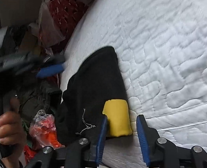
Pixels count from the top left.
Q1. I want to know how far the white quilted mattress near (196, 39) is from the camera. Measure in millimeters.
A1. 78

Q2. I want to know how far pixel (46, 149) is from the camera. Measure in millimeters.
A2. 69

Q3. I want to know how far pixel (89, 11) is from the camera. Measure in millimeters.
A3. 429

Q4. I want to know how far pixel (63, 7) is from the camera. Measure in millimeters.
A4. 527

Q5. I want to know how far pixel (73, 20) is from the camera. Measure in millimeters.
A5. 607

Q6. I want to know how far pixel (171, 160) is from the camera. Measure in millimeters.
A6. 51

